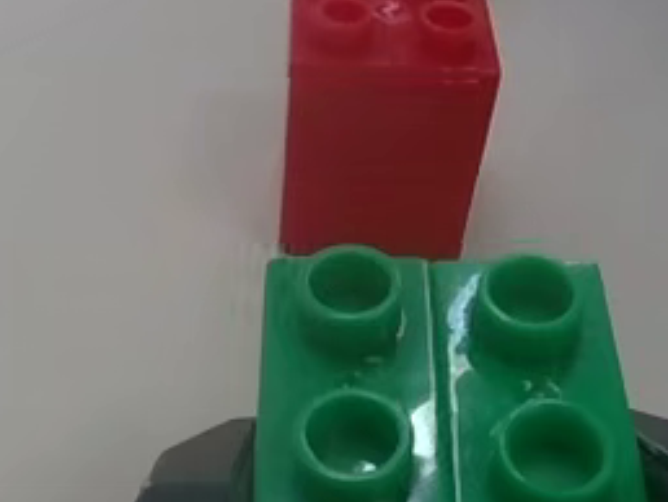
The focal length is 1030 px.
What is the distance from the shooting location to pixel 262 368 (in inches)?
3.47

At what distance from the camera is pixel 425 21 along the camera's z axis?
0.483 ft

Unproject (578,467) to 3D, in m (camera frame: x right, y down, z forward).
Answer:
(0.019, 0.017, 0.080)

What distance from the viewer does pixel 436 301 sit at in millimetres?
92

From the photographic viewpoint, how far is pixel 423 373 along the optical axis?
3.42 inches

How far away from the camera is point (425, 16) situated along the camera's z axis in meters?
0.148

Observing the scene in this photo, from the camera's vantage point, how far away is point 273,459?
0.081 metres

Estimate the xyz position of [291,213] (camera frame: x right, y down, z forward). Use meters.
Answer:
(-0.007, -0.006, 0.161)

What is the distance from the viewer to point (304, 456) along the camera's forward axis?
0.076 m

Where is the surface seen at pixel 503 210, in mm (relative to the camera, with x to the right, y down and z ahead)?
(28, -6, 173)

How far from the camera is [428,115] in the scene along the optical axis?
14.8 cm

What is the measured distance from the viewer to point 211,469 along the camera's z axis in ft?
0.266
